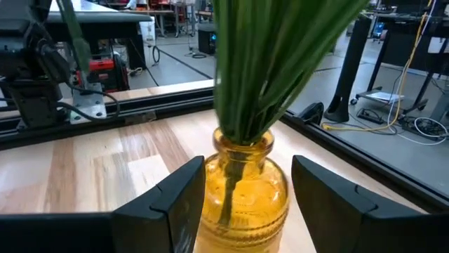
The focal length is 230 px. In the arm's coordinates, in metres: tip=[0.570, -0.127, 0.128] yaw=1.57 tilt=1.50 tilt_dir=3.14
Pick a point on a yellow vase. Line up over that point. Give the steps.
Yellow vase: pixel (245, 190)
Going straight down, the gripper lands at: (249, 165)
Offset right in the picture: about -0.001 m
Offset up in the picture: about -0.002 m
Picture right, in the arm's axes = (cos(yaw), sin(yaw)) = (cos(1.57), sin(1.57)) = (0.001, 1.000)
Picture up, in the arm's axes = (-sin(yaw), cos(yaw)) = (-1.000, 0.001)
Move = offset right * picture right + offset up * picture up = -0.001 * (0.001, 1.000) + (-0.002) * (-1.000, 0.001) = (0.002, -0.001) m
Goal = tip + move = (0.570, -0.127) + (0.002, -0.001) = (0.572, -0.128) m
Length of the move = sqrt(0.002^2 + (-0.001)^2) = 0.002 m
Lined up to begin with (within 0.02 m)? 0.002 < 0.02, so yes
